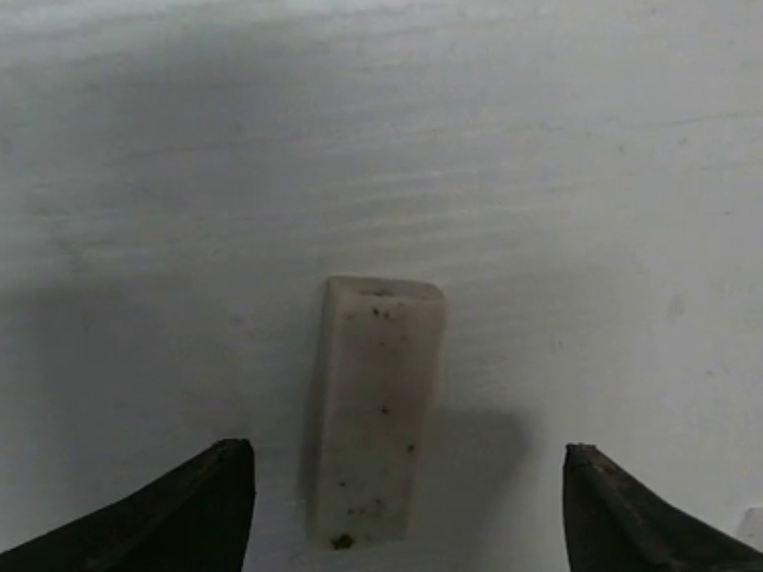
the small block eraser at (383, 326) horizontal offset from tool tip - 0.3 centimetres to the left
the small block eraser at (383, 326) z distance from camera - 13.5 centimetres
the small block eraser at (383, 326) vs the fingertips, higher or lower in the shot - higher
